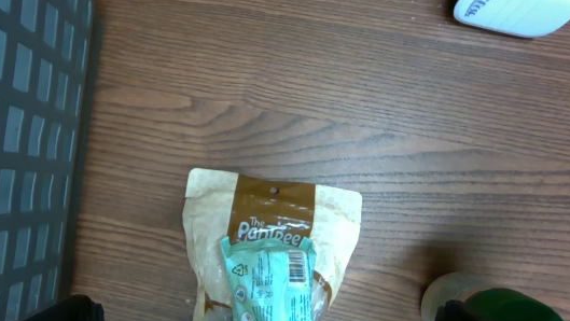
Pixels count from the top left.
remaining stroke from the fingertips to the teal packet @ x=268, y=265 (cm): 14.4
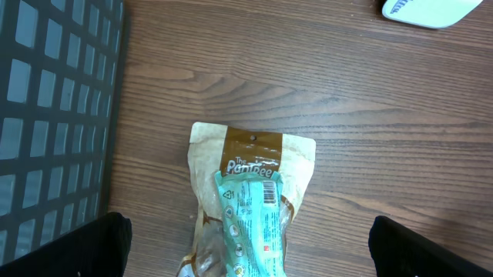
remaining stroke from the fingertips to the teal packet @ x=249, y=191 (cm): 14.4
